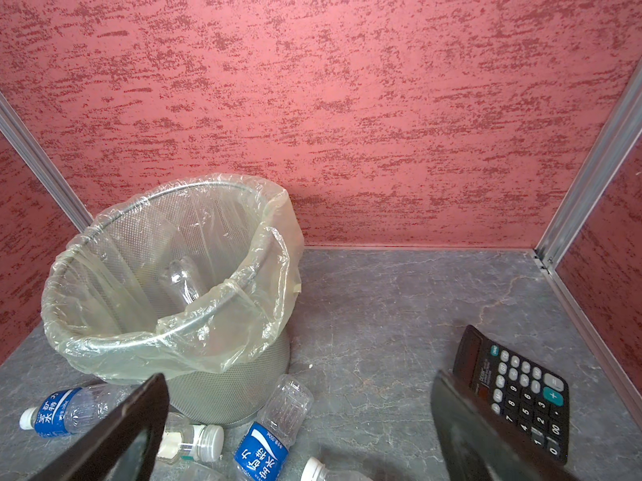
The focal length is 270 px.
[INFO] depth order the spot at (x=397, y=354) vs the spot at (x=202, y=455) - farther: spot at (x=397, y=354)
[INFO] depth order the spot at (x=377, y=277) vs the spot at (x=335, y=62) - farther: spot at (x=377, y=277)
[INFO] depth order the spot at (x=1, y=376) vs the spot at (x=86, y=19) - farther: spot at (x=1, y=376)
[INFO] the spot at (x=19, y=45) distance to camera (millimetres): 461
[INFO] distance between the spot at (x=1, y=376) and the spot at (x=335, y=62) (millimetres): 863
